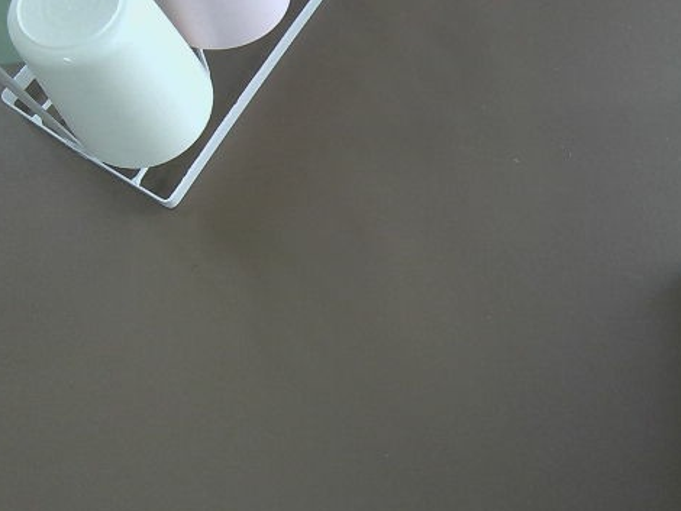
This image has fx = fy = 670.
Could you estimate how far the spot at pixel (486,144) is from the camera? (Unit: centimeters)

43.3cm

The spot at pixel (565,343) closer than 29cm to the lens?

No

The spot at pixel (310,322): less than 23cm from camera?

No

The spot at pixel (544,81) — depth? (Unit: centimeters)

44.2cm

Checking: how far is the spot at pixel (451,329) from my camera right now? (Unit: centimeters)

40.9cm

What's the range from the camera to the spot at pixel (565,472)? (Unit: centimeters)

39.1cm

